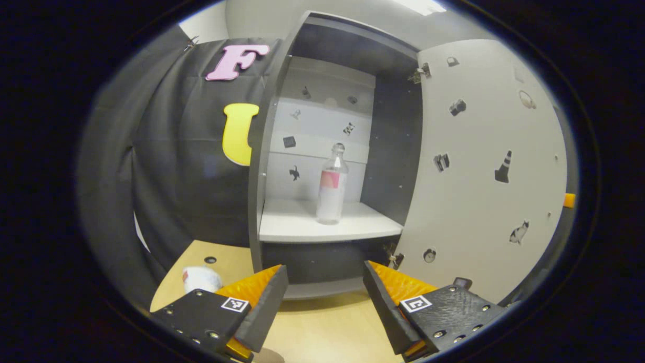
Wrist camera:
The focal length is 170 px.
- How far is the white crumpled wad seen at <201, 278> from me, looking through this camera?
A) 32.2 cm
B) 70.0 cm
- A)
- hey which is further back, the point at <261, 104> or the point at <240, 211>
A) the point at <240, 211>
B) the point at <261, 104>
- A)
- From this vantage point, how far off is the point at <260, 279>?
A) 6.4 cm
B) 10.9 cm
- B)
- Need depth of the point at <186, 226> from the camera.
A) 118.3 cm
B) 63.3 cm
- B)
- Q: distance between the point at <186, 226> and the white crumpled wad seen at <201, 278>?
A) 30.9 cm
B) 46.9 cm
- B)
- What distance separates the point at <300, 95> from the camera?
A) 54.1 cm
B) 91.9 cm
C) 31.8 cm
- A)
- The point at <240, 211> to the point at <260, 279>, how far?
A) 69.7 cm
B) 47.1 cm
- A)
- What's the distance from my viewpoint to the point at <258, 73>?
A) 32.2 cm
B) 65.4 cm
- B)
